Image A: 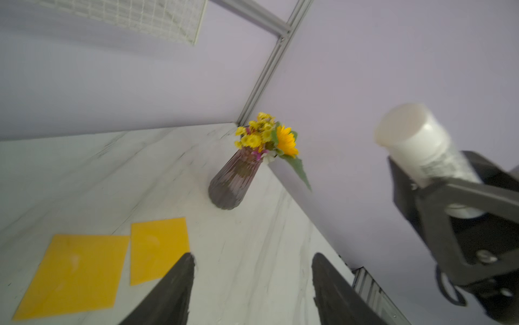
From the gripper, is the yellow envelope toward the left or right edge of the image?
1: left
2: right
1
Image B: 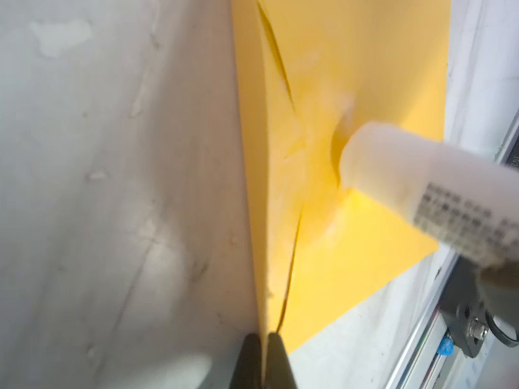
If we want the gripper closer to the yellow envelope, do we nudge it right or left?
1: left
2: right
2
